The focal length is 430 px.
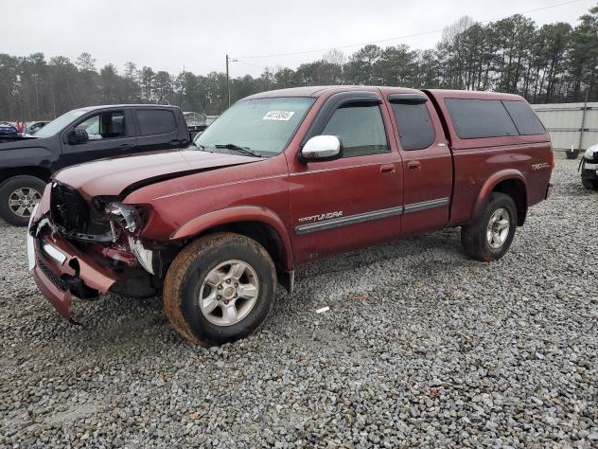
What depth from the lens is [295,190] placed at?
337 cm

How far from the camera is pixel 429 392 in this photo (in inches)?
106

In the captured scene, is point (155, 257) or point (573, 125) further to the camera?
point (573, 125)

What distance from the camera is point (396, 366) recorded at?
2973 mm

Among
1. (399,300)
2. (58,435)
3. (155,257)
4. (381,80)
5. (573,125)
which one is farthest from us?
(381,80)

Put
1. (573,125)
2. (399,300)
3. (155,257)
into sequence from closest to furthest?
(155,257) → (399,300) → (573,125)

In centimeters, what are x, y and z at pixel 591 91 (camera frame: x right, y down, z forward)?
(1318, -598, 1947)

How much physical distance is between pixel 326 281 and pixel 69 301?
7.97 ft

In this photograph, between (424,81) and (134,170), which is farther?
(424,81)

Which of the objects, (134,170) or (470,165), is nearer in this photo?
(134,170)

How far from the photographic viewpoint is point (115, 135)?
752 centimetres

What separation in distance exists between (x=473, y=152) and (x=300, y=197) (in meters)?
2.28

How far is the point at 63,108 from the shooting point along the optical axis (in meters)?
65.0

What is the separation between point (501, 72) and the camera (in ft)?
157

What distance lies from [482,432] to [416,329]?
1.18 m

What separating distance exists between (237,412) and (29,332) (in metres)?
2.03

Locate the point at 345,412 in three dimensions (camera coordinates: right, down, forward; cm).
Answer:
(27, 109, 251)

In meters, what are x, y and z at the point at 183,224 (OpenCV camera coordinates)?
(-0.76, 0.00, 2.82)

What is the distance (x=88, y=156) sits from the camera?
7.21 metres

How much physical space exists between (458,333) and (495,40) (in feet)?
174

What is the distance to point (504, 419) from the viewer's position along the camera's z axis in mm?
2453

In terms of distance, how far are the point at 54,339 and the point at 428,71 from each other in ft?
179

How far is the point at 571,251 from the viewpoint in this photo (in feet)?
18.2
